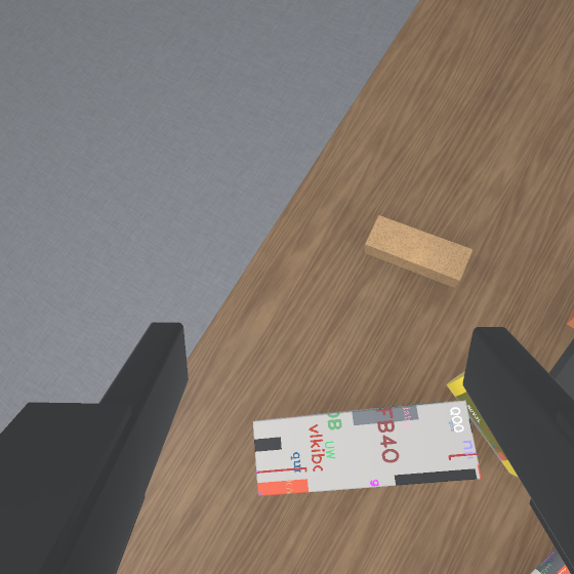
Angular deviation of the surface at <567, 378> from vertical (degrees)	90
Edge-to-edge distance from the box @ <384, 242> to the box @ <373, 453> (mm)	145
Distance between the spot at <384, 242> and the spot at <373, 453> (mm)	267
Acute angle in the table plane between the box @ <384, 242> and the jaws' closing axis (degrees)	25
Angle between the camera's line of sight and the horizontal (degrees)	72
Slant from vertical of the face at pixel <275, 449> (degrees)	90
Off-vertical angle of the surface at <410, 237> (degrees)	90
